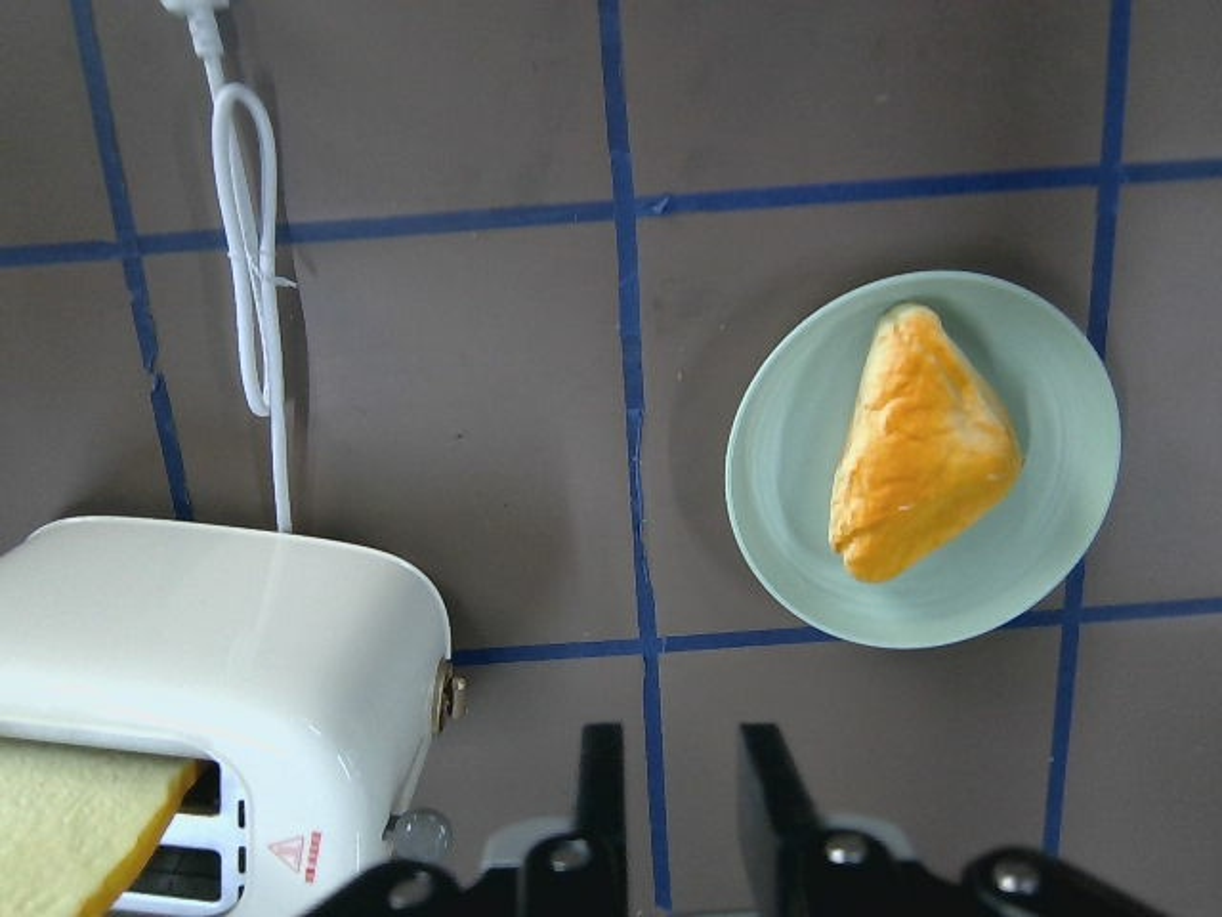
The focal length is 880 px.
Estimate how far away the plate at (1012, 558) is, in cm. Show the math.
Actual size ≈ 19.8 cm
Edge pixels: (779, 602), (1064, 317)
Size in the image = √((1064 − 779)² + (602 − 317)²) = 403 px
Depth = focal length × actual size / size in the image = 880 × 19.8 / 403 = 43.2 cm
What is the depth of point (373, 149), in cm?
42.3
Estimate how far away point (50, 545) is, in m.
0.431
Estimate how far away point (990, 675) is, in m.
0.504
